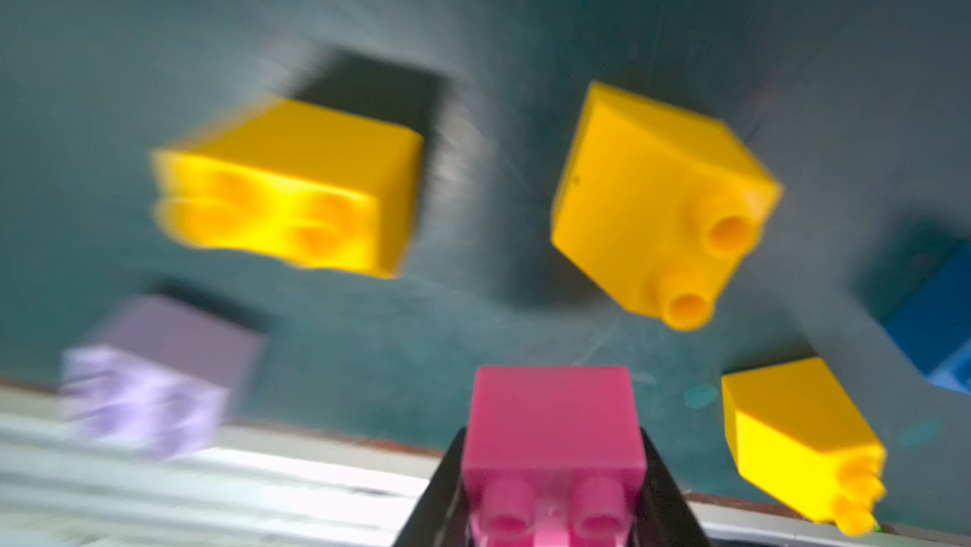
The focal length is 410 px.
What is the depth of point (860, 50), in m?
0.085
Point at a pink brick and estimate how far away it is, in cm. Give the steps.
Location: (553, 453)
Edges: (462, 471), (644, 471)
Size in the image = 644 - 462 = 182 px
True size ≈ 3.3 cm
Depth = focal length * true size / size in the image = 410 * 3.3 / 182 = 7.4 cm
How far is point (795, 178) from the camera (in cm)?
9.9
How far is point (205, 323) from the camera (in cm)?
12.0
